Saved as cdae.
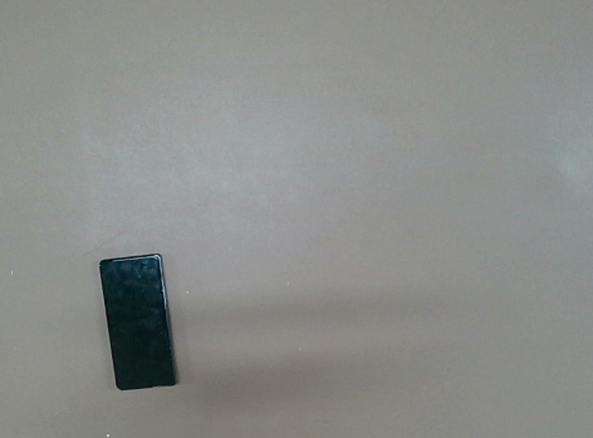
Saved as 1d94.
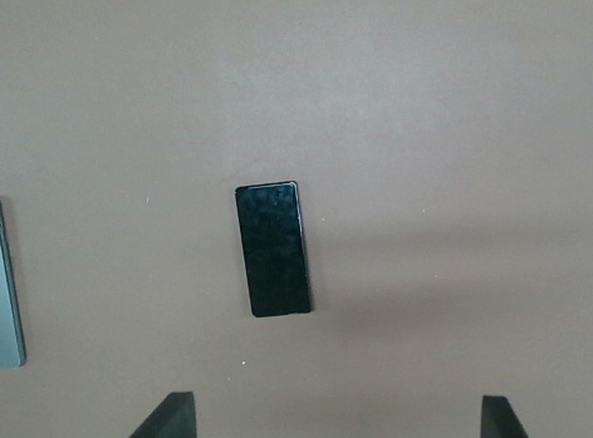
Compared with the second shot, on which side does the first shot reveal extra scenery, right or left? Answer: right
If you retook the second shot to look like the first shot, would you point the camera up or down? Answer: up
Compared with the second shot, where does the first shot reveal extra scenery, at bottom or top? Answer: top
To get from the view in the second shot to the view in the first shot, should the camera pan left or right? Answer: right
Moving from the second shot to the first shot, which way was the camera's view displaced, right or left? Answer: right
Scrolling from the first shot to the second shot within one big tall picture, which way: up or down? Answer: down
